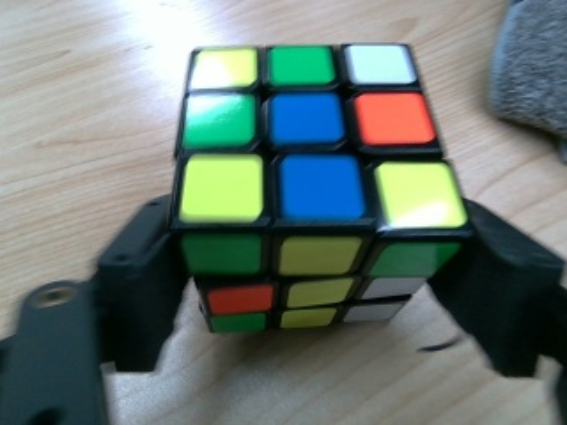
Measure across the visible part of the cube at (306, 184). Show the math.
Actual size ~ 5.2 cm
Edges: (174, 193), (453, 175)
Apparent size = sqrt((453 - 174)**2 + (193 - 175)**2) = 280 px
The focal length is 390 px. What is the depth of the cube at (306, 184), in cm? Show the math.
Distance = focal length * actual size / apparent size = 390 * 5.2 / 280 = 7.2 cm
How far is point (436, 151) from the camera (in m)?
0.074
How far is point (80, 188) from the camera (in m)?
0.146
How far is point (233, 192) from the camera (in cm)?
6.7
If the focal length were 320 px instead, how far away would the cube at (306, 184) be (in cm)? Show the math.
Distance = focal length * actual size / apparent size = 320 * 5.2 / 280 = 5.9 cm
